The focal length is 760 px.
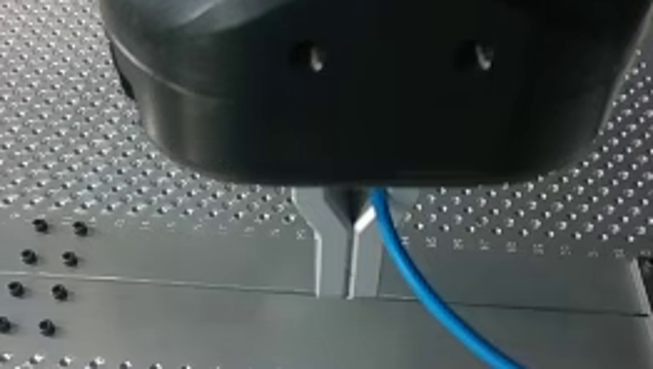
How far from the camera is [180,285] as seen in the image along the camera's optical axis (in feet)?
1.754

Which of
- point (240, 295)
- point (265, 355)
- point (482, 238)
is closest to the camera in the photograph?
point (265, 355)

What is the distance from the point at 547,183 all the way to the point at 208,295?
0.960 ft

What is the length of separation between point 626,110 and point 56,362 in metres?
0.525

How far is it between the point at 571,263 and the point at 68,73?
0.466m

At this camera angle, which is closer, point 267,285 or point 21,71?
point 267,285

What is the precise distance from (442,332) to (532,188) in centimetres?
16.8

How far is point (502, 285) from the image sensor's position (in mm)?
551

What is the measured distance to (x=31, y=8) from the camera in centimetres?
76.5

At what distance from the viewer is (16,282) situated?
523mm

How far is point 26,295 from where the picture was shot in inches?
20.47

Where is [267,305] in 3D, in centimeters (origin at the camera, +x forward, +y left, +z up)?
(52.7, 4.1, -8.5)

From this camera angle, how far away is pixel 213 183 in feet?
1.997

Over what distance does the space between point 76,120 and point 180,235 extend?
0.164 m

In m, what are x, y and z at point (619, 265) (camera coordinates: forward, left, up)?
(0.571, -0.217, -0.061)

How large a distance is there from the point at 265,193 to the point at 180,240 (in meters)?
0.081

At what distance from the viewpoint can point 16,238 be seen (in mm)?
556

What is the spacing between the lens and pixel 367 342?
20.06 inches

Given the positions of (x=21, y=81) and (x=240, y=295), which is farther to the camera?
(x=21, y=81)

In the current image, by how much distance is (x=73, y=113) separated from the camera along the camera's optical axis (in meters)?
0.658

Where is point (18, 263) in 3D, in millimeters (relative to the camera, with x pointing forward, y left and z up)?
(540, 224, -57)

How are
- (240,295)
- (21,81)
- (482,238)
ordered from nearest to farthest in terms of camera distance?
(240,295) < (482,238) < (21,81)

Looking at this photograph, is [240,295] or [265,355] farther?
[240,295]
